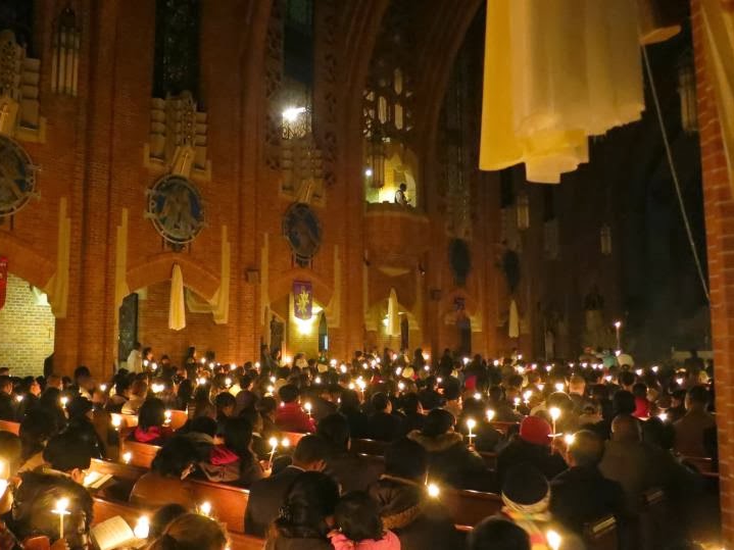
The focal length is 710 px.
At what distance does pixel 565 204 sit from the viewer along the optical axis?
32722 mm

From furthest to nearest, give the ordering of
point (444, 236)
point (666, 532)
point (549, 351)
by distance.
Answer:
point (549, 351) → point (444, 236) → point (666, 532)

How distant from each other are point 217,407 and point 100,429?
132 cm

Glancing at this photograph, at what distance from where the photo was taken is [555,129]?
2.88 metres

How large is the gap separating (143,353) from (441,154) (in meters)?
13.5

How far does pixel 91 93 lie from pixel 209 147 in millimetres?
3325

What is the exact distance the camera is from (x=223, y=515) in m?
5.19

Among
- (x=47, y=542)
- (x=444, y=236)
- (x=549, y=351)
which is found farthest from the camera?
(x=549, y=351)

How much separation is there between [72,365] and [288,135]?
9.09 meters

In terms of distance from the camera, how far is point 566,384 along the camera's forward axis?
12.7 meters

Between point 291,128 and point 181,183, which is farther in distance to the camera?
point 291,128

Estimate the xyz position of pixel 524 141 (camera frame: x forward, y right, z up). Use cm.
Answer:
(314, 68, 58)

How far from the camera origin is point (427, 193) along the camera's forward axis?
2445 cm

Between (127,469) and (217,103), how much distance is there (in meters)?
13.5

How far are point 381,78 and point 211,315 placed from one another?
9494 millimetres

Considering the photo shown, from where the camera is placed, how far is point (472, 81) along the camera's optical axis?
90.1 feet

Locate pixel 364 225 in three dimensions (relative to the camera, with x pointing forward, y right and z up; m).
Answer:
(22.55, -0.08, 1.59)

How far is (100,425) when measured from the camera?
7144 millimetres

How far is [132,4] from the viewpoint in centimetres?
1612

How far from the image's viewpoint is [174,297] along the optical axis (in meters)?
16.4

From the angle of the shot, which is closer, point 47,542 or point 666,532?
point 47,542

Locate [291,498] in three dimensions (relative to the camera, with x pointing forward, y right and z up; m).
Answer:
(3.42, -0.37, -1.08)
